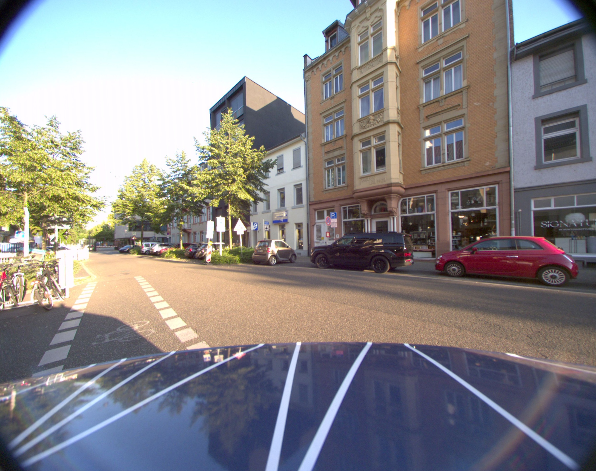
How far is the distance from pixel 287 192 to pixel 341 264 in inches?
449

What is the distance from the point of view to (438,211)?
11361mm

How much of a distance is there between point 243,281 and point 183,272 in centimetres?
516

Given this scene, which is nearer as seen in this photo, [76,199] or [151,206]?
[76,199]

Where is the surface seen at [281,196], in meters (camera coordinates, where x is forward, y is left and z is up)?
(20.88, 1.76, 4.16)

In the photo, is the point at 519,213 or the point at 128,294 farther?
the point at 519,213

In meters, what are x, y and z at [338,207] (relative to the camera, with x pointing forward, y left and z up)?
(15.55, -2.92, 2.24)

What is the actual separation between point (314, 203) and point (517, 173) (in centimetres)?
1140

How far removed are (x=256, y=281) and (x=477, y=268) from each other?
7.80 meters

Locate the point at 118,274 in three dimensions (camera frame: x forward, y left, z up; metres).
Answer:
(11.38, 9.85, -1.97)

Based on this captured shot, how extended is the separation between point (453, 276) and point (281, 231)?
14.9 m

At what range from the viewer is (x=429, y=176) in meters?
11.6

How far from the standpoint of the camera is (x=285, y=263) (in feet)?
48.0

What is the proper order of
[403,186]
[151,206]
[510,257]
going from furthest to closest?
[151,206]
[403,186]
[510,257]

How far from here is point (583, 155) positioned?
26.9 ft

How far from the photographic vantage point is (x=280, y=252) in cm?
1280

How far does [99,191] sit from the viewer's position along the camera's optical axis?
16952 millimetres

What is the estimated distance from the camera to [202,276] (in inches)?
372

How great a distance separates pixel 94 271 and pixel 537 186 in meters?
23.4

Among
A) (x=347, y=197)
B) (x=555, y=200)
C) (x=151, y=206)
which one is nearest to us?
(x=555, y=200)

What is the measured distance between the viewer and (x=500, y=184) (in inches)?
385

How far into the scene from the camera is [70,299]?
21.0 ft

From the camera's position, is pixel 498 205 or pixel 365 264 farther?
pixel 498 205
